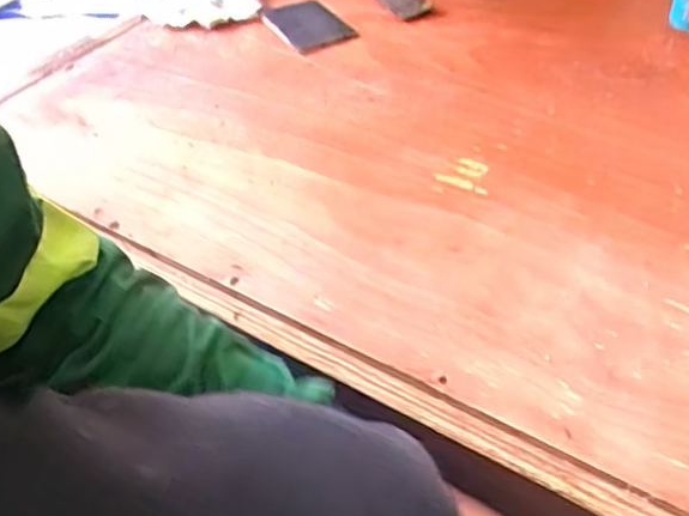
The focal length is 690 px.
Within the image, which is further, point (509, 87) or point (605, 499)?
point (509, 87)

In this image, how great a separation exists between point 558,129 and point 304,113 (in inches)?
9.33

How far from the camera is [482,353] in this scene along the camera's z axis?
458 millimetres

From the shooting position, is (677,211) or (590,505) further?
(677,211)

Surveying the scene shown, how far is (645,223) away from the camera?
0.531 m

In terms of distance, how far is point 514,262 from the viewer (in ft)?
1.685

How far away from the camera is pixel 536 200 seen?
0.560 meters

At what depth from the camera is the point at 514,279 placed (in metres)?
0.503

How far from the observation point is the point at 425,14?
0.792 metres

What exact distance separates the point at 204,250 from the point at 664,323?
33.7 cm

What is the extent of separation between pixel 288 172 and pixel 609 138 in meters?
0.283

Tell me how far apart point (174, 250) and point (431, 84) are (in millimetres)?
322

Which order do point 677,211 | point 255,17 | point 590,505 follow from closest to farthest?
point 590,505, point 677,211, point 255,17

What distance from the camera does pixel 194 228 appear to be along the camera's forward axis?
22.27 inches

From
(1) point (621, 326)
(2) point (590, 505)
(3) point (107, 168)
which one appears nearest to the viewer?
(2) point (590, 505)

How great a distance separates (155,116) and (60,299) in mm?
318

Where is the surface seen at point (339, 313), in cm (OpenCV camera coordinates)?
(-0.3, 3.9, 49.1)

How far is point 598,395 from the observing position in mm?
430

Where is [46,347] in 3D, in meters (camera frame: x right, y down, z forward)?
(-0.174, 0.052, 0.403)

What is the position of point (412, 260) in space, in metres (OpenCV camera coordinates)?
(0.052, 0.002, 0.524)

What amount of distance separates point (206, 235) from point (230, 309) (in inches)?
3.34

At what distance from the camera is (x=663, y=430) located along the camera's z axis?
40.8 centimetres
